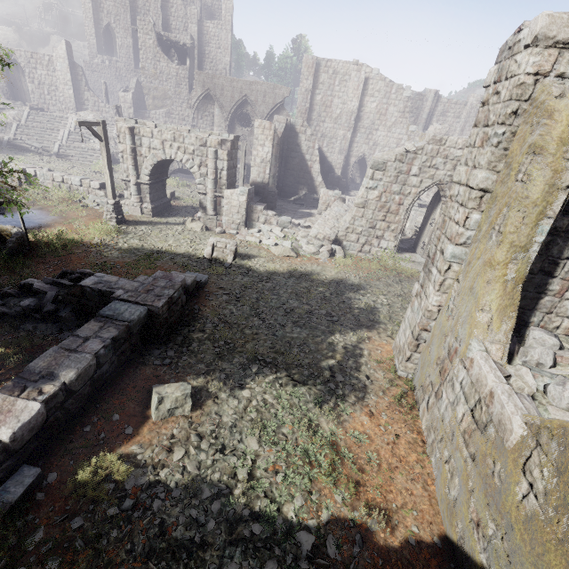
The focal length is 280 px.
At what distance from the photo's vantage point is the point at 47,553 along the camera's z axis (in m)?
3.61

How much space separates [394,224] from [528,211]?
10.8 metres

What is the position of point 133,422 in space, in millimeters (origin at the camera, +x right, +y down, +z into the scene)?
(-2833, 2599, 5348)

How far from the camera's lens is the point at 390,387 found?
705cm

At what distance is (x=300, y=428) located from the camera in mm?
5625

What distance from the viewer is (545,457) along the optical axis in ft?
9.84

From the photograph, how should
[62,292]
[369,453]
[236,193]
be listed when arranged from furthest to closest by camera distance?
[236,193]
[62,292]
[369,453]

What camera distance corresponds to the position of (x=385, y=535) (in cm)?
425

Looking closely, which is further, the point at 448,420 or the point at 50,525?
the point at 448,420

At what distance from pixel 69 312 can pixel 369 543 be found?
26.8ft

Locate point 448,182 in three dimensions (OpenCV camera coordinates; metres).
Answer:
(7.82, -4.85, 13.55)

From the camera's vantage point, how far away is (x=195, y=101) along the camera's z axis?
102 feet

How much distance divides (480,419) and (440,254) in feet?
11.5

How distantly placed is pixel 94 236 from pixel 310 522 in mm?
14229

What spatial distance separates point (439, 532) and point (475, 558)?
81 cm

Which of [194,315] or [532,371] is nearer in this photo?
[532,371]

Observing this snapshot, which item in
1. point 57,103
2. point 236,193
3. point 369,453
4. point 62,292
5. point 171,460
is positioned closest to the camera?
point 171,460

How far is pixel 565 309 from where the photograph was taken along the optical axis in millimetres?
6211

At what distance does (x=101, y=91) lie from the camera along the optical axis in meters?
42.1

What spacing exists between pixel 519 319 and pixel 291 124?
21661mm

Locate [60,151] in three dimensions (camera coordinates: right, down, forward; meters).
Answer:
(-19.45, -11.56, 24.75)

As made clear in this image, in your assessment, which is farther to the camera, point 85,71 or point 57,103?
point 85,71

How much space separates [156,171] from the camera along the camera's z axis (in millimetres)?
16391
